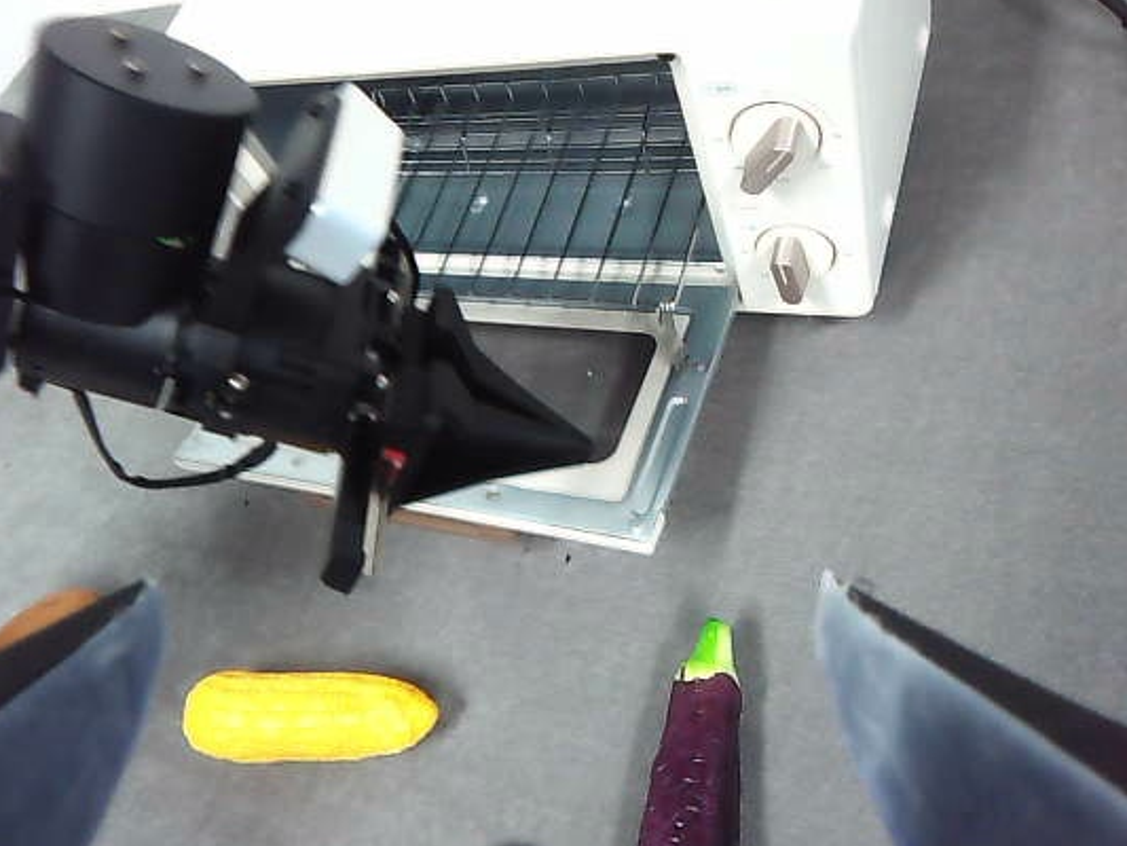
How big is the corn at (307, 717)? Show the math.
Actual size ≈ 12.9 cm
Opposite edges: (182, 715), (436, 720)
Apparent size = √((436 − 182)² + (720 − 715)²) = 254 px
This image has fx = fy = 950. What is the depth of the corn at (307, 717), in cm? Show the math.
Depth = focal length × actual size / apparent size = 950 × 12.9 / 254 = 48.2 cm
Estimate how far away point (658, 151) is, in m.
0.564
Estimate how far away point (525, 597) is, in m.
0.490
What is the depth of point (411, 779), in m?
0.460
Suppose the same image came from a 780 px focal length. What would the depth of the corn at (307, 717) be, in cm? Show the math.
Depth = focal length × actual size / apparent size = 780 × 12.9 / 254 = 39.6 cm
